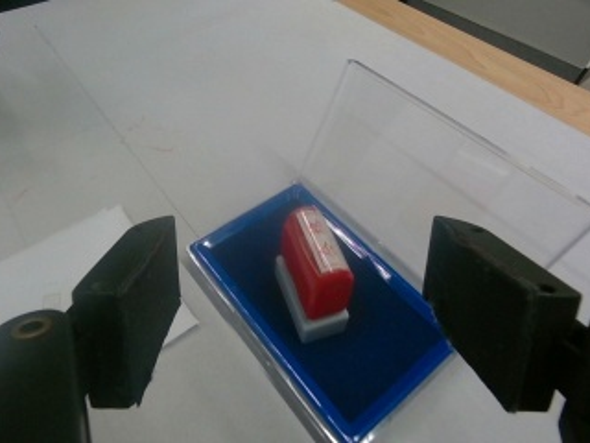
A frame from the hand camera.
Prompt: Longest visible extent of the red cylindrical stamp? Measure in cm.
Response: 5 centimeters

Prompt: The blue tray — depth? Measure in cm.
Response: 19 centimeters

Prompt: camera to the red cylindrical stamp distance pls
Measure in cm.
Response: 16 centimeters

